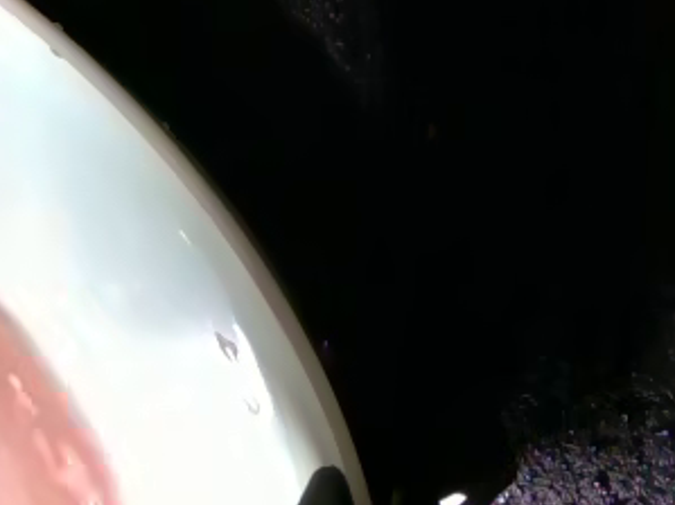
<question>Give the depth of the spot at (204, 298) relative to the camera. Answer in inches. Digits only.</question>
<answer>4.0</answer>
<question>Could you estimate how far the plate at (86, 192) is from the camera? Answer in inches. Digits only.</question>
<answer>3.9</answer>
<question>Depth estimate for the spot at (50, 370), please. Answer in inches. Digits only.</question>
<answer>4.3</answer>
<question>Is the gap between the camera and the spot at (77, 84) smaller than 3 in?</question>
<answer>No</answer>
